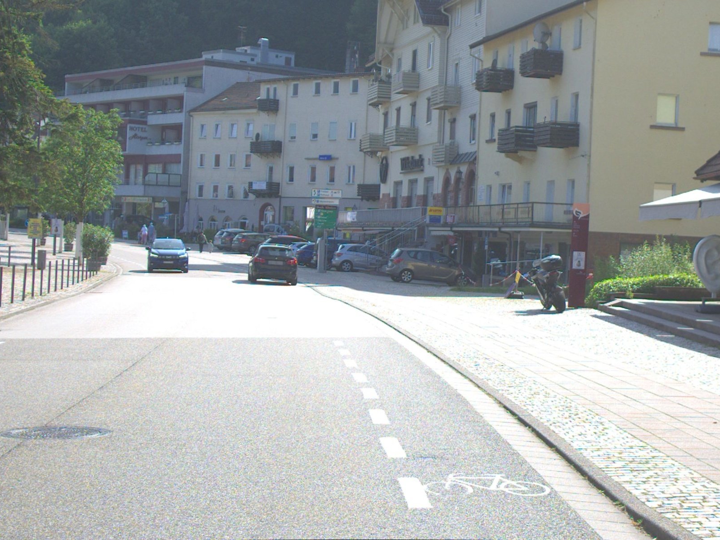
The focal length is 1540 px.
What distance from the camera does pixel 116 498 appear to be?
30.1 ft

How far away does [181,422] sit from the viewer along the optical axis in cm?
1309

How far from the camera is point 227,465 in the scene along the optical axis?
10.6 m

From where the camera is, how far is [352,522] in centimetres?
861

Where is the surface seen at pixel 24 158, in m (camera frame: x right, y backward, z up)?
(-12.31, -56.64, 4.08)

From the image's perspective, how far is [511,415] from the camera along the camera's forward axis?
45.4 ft

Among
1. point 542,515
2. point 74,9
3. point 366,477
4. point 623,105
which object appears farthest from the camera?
point 623,105

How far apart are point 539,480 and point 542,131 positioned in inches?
2449

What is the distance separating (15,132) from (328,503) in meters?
51.3

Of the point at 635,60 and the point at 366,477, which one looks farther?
the point at 635,60

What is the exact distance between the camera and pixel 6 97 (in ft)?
197

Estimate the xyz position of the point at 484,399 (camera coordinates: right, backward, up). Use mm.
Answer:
(1222, -15079, -1257)

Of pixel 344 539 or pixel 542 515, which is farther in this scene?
pixel 542 515

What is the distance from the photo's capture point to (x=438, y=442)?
1192cm

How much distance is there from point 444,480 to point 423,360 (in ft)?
32.8

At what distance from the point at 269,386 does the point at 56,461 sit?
5757mm

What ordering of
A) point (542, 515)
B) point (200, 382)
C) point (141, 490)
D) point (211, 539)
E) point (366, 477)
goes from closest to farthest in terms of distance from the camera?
1. point (211, 539)
2. point (542, 515)
3. point (141, 490)
4. point (366, 477)
5. point (200, 382)

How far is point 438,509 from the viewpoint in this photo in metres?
9.06

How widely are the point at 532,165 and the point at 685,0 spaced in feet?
41.0

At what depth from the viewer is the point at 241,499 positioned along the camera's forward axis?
924cm

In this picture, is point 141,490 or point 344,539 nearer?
point 344,539

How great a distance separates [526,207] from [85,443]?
55.9 meters

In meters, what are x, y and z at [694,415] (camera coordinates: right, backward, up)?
(3.08, -14.18, -1.32)
